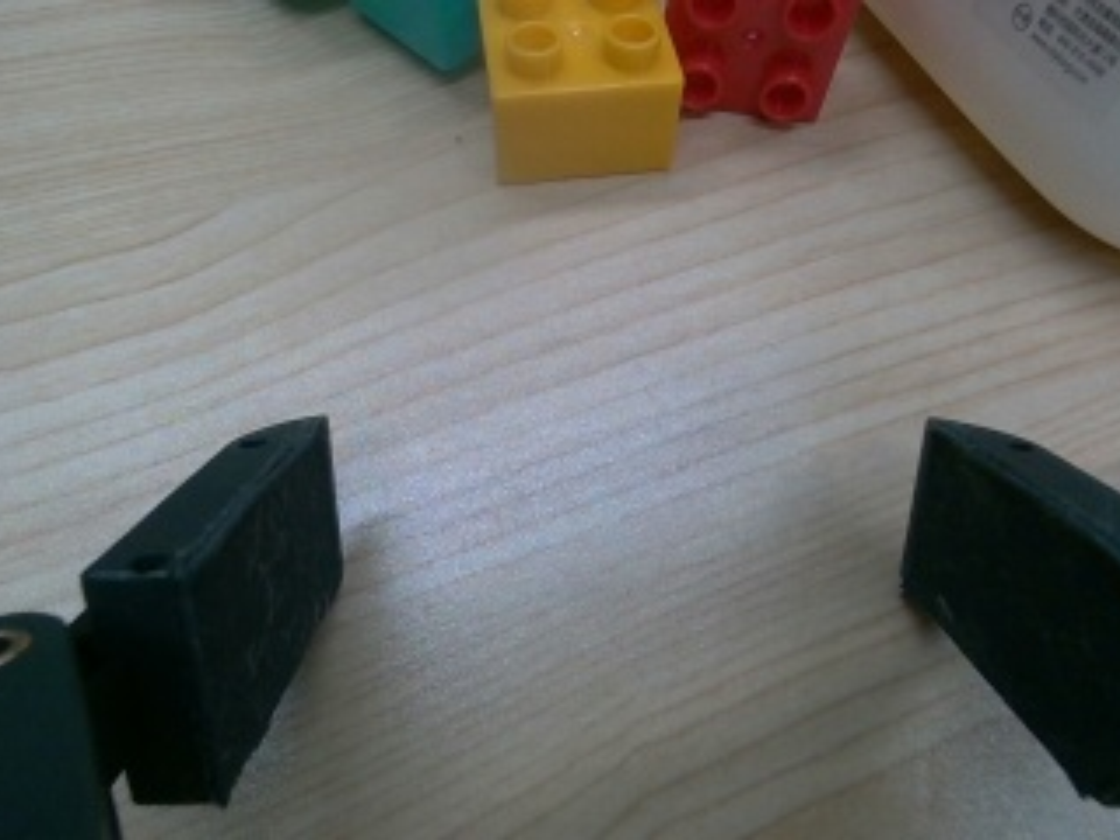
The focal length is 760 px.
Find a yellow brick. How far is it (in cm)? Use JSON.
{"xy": [579, 54], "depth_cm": 12.5}
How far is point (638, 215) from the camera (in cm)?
13.4
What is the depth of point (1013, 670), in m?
0.072
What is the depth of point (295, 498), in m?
0.078
